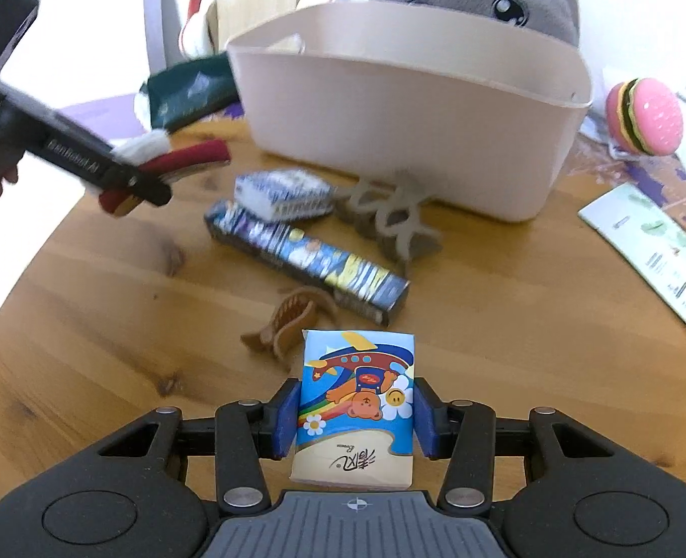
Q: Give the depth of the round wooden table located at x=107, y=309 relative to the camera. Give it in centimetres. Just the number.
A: 26
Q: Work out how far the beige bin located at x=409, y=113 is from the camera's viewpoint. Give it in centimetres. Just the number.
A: 23
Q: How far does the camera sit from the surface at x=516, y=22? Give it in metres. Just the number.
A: 0.32
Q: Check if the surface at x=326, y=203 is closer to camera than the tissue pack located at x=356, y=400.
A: no
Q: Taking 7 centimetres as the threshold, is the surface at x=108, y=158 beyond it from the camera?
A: yes
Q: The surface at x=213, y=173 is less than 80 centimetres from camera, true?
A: yes
